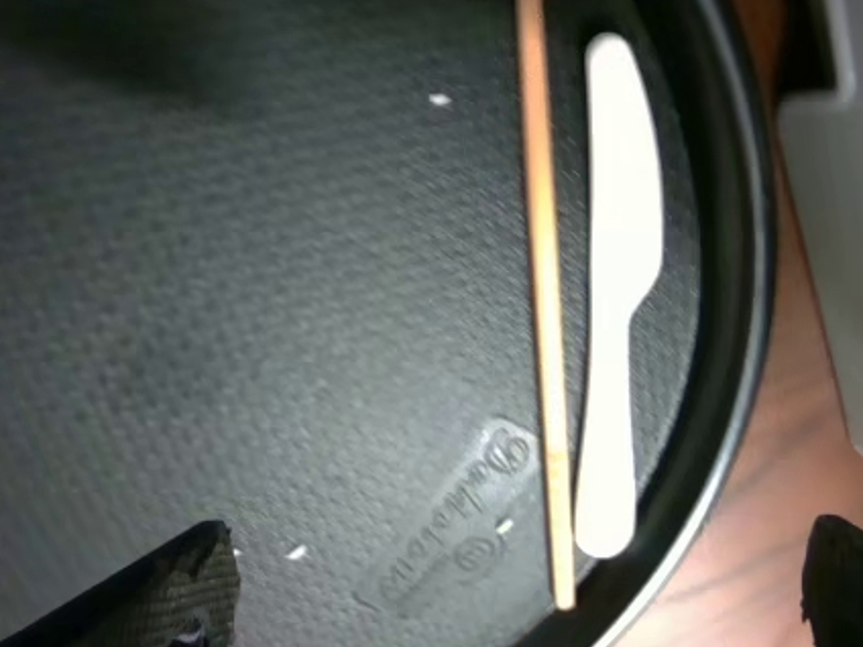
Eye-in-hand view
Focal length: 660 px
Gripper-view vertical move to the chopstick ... Up.
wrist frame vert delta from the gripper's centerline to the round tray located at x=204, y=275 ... 1.2 cm up.
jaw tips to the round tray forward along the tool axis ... 9.4 cm.
